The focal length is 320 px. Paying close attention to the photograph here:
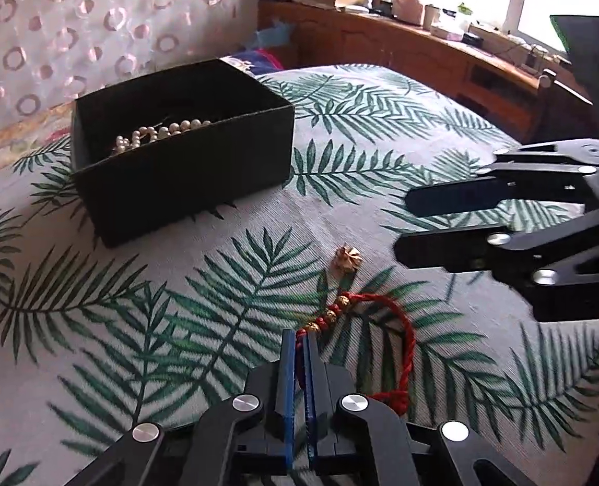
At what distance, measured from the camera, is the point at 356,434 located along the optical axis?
68 mm

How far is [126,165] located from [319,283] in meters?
0.116

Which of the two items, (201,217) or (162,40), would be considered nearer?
(201,217)

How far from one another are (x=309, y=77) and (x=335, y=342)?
1.143 feet

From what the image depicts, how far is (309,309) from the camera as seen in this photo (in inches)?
6.06

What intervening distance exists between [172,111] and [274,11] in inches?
80.42

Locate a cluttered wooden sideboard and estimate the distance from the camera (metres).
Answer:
[404, 41], 1.199 metres

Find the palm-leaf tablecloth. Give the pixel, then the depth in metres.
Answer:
(38,302), 0.140 metres

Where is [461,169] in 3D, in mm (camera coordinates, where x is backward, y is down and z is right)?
(-256, -68, 145)

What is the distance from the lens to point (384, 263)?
17.7cm

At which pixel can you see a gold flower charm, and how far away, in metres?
(347, 260), 0.170 metres

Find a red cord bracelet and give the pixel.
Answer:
(408, 347)

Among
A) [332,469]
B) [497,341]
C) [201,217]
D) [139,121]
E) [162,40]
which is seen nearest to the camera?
[332,469]

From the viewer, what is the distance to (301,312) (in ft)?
0.500

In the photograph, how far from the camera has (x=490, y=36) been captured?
1131mm

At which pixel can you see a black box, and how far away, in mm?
[195, 187], 177 mm

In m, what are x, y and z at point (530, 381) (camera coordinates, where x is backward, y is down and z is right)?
(-0.129, 0.073, 0.126)

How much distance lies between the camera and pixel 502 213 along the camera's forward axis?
8.68 inches

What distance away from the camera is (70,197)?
200mm

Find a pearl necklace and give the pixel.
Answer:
(159,135)

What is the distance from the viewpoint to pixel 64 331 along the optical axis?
0.131m

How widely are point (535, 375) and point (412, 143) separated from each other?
220mm

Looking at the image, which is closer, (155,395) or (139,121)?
(155,395)
